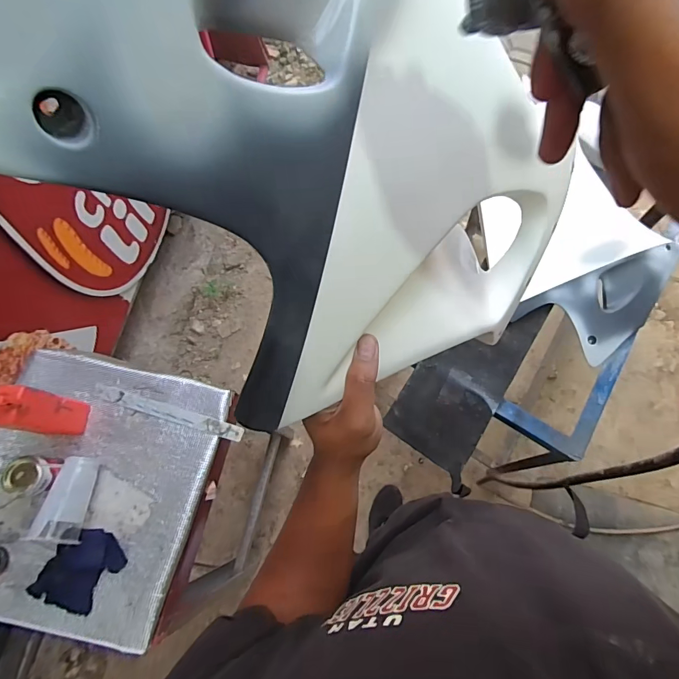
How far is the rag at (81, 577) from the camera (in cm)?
79.9
